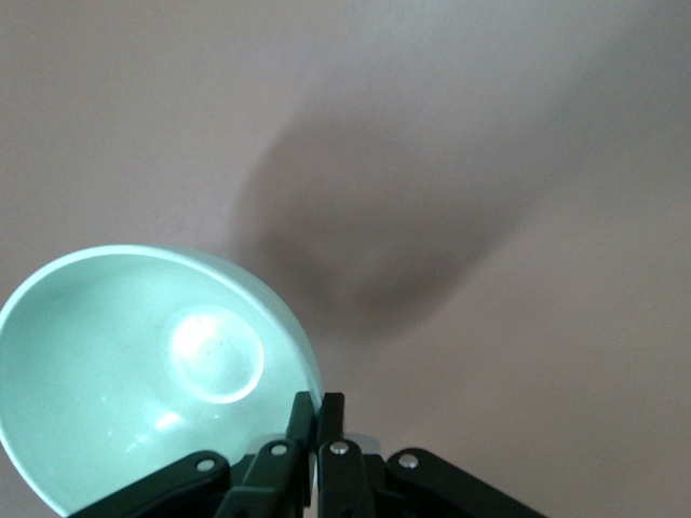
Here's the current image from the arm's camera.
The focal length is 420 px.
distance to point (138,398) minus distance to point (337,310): -2.3 inches
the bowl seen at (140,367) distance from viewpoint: 8.1 inches
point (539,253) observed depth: 9.3 inches
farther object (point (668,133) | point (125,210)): point (125,210)
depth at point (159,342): 8.1 inches
